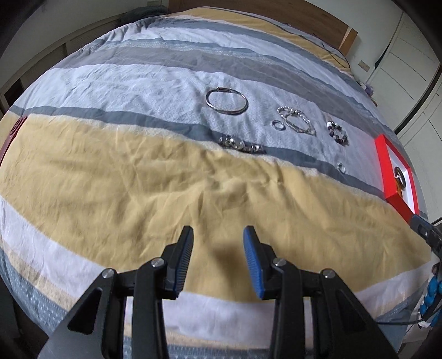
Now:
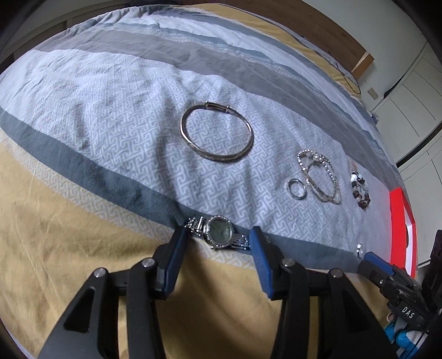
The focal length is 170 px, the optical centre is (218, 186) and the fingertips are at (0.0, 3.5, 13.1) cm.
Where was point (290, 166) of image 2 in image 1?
[272, 115]
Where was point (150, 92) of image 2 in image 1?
[182, 85]
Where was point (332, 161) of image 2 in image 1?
[307, 113]
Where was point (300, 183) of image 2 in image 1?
[280, 123]
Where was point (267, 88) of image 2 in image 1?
[254, 75]
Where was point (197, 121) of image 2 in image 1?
[214, 97]
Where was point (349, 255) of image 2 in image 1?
[329, 164]
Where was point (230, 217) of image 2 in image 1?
[241, 137]
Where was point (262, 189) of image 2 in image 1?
[256, 125]
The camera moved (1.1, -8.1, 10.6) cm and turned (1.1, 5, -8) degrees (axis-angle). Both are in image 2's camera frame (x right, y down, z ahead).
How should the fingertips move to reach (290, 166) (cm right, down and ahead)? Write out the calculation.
In image 1: (272, 115)
Lens distortion: too large to triangulate
Estimated depth: about 15.8 cm
Right of the camera: about 7.1 cm
Down from the camera: about -1.9 cm
From the fingertips = (right, down, depth) - fingertips = (7.1, -1.9, 15.8) - (0.0, 3.5, 13.1) = (7.1, -5.4, 2.7) cm
Would closing now pinch that exact spot? no
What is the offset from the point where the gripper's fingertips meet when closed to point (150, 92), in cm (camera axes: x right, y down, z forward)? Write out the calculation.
In image 1: (182, 85)
Lens distortion: too large to triangulate
Estimated depth: about 14.7 cm
Right of the camera: about -7.1 cm
Down from the camera: about -9.8 cm
From the fingertips = (right, down, depth) - fingertips = (-7.1, -9.8, 14.7) - (0.0, 3.5, 13.1) = (-7.1, -13.3, 1.6) cm
Would closing now pinch that exact spot? no
